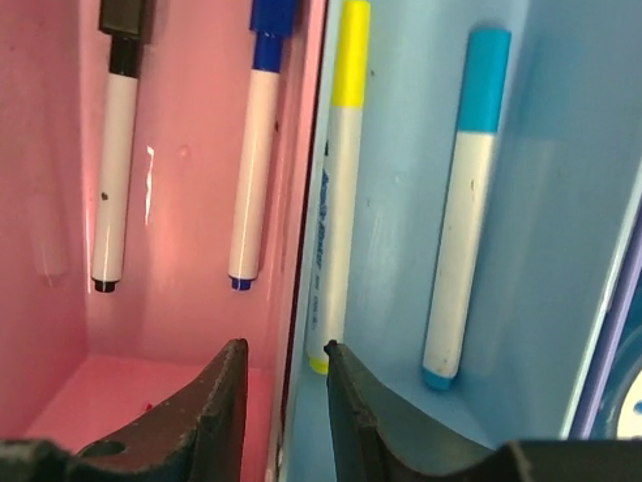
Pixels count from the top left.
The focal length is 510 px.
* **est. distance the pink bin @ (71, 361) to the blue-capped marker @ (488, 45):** 17 cm
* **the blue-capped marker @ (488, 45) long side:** 12 cm
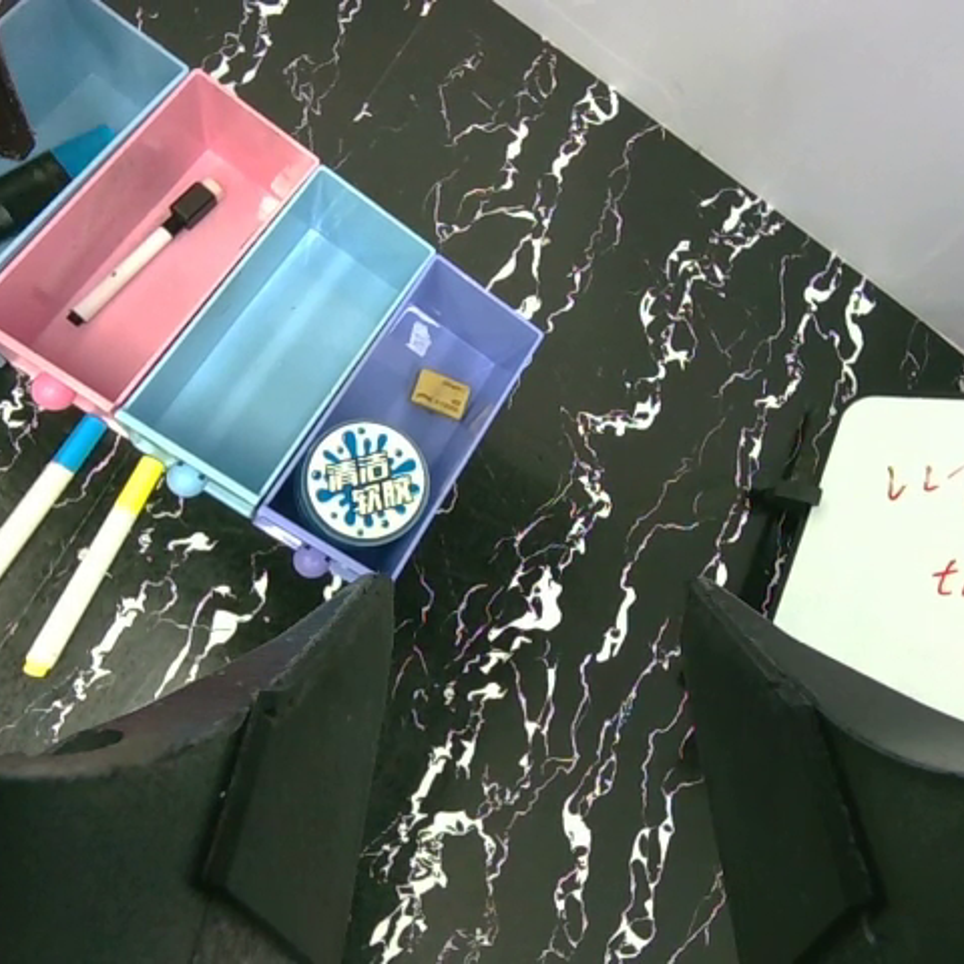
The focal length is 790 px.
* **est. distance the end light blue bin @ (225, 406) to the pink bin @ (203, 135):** 15 cm
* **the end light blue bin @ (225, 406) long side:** 18 cm
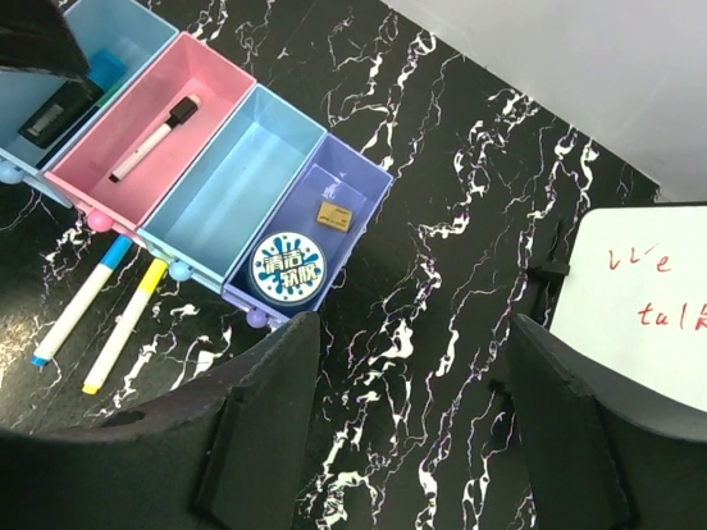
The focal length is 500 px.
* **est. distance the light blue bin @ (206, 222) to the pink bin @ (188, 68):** 15 cm
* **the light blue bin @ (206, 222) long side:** 18 cm
